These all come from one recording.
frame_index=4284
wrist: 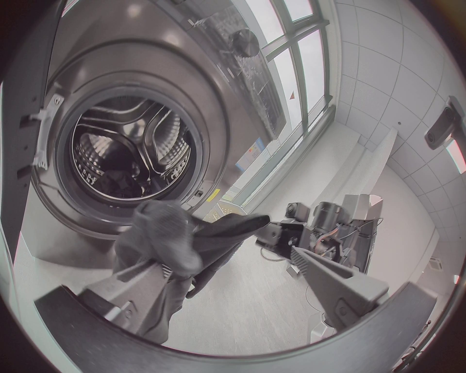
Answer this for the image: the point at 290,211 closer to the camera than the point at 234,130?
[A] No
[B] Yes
B
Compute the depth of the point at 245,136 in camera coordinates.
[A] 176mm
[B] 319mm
B
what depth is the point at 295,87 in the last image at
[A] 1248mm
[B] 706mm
A
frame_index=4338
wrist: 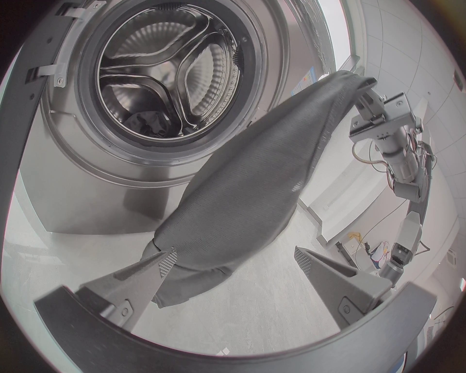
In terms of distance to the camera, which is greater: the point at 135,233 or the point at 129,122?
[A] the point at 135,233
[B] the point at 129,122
A
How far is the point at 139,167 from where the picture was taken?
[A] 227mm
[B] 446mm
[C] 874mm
A
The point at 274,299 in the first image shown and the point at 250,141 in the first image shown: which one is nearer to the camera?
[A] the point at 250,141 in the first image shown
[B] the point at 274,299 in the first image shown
A
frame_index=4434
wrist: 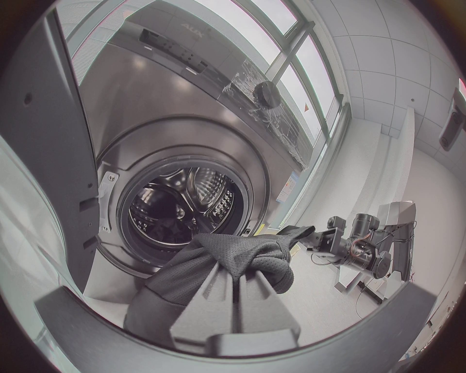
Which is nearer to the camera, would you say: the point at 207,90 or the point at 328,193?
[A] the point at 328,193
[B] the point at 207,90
B
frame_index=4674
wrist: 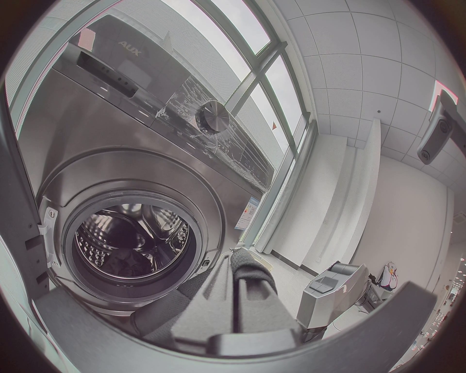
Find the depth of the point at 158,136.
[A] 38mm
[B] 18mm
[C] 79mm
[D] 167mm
D
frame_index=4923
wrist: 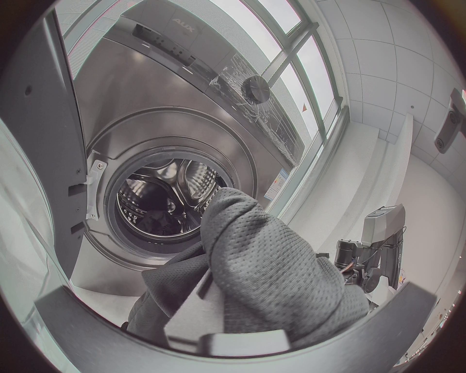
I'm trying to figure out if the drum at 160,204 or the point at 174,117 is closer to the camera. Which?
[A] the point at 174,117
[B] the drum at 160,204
A
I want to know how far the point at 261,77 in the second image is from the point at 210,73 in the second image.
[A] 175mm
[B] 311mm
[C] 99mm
B
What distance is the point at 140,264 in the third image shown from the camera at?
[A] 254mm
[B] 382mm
A
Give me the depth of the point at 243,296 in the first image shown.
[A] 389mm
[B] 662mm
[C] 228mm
B
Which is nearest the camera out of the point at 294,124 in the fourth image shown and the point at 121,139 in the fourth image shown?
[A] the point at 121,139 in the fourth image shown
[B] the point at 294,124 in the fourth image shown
A
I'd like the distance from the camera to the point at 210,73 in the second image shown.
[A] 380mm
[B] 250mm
A
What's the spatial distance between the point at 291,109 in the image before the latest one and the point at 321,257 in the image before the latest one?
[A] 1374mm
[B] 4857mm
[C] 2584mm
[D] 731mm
C
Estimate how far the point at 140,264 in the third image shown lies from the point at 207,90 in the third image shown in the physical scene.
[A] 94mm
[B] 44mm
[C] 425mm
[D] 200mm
C
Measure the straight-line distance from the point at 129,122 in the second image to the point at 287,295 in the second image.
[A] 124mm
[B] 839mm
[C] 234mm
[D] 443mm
B
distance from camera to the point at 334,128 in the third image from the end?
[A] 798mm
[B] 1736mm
B
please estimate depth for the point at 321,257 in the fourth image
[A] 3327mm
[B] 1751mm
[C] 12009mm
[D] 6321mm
B
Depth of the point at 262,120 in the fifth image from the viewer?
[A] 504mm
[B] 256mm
B
